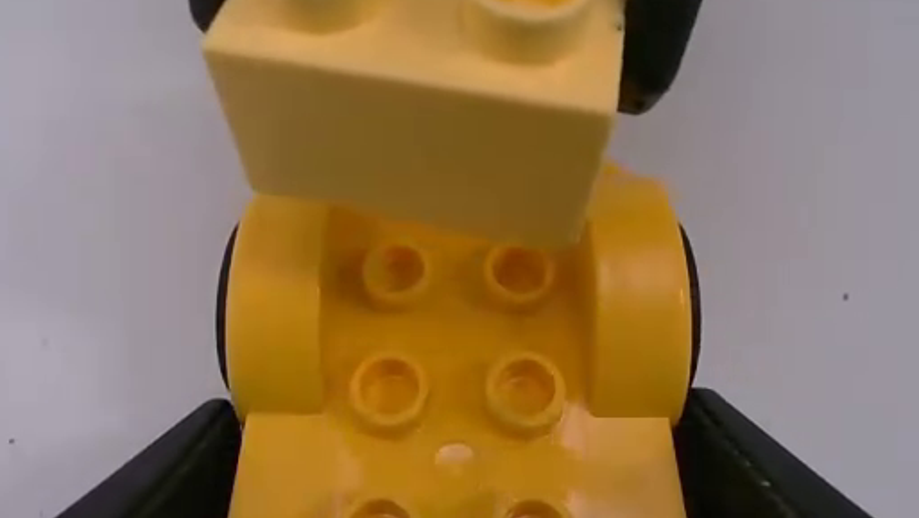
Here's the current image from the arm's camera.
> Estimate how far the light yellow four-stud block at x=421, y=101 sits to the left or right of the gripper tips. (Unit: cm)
0.3 cm left, more or less.
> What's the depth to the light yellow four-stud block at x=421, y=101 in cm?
5.4 cm from the camera.
